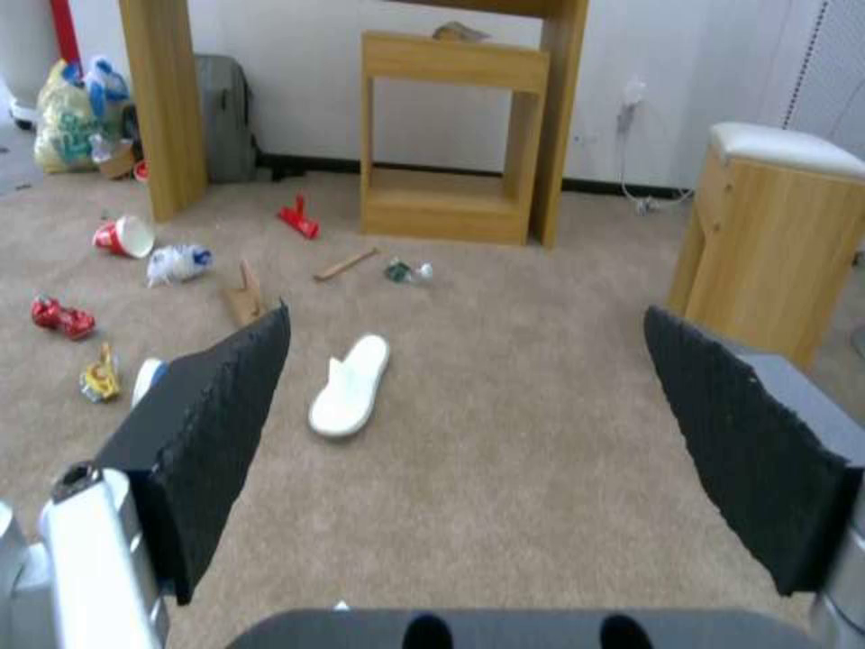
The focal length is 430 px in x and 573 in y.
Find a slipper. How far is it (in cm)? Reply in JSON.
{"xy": [341, 408], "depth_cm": 80.2}
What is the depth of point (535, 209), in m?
1.591
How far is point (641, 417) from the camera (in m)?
0.906
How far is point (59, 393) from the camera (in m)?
0.808
